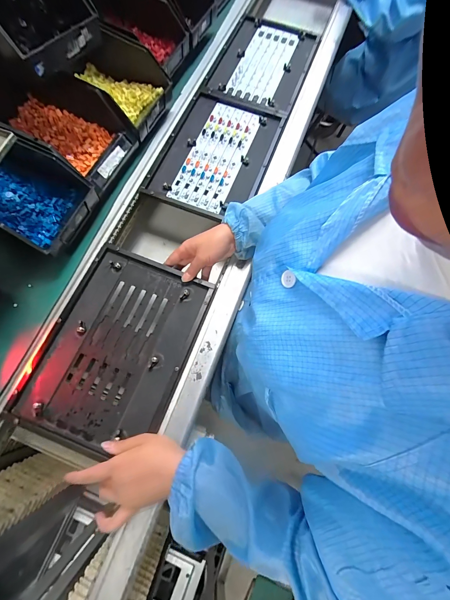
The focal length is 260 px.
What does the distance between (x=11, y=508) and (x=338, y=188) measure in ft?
2.967

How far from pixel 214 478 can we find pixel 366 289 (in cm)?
32.0

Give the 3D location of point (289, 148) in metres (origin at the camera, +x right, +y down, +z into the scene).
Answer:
(0.167, -0.391, 0.667)

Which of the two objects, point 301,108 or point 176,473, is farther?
point 301,108

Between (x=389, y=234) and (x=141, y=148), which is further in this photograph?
(x=141, y=148)

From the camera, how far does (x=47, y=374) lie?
17.03 inches

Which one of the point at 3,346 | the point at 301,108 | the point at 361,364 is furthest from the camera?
the point at 301,108

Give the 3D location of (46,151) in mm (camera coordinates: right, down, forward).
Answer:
(-296, -245, 428)

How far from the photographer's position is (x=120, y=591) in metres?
0.349

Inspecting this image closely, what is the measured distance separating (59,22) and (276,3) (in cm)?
98.7

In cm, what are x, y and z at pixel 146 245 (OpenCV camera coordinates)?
(-19.0, -13.2, 62.6)

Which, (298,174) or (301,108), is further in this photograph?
(301,108)

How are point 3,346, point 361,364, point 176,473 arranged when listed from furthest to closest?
point 3,346 → point 176,473 → point 361,364

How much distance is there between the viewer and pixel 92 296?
0.472 m

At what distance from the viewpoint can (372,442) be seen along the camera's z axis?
0.614 ft

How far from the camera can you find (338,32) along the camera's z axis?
75.5 cm

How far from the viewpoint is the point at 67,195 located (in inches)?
20.23

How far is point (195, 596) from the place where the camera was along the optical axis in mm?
852

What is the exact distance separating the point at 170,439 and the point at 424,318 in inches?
14.15

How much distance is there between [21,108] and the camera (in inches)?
20.91

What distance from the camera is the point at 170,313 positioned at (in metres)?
0.474

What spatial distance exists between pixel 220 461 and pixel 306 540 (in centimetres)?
13.2
